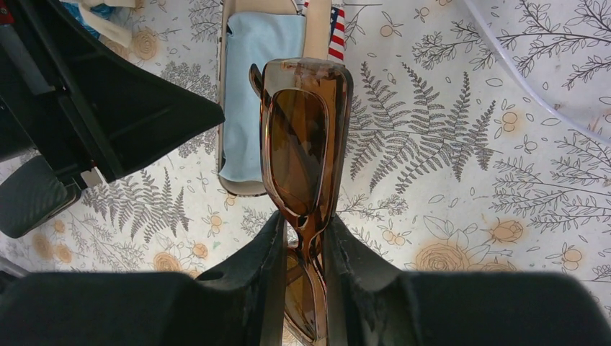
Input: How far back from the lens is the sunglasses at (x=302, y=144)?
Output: 5in
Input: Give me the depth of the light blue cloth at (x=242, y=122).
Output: 9in
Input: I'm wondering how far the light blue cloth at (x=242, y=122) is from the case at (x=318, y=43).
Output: 3in
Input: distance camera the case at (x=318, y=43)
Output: 9in
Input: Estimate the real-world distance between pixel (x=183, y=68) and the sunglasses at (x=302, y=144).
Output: 9in
